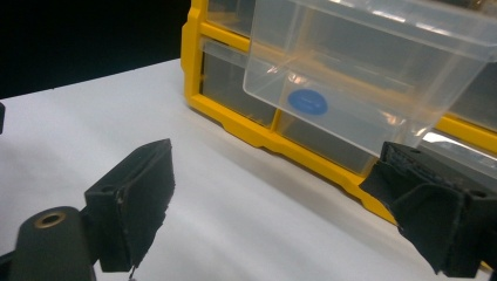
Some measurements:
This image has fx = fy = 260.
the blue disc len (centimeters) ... 2.7
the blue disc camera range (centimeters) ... 16.9
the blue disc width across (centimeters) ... 1.5
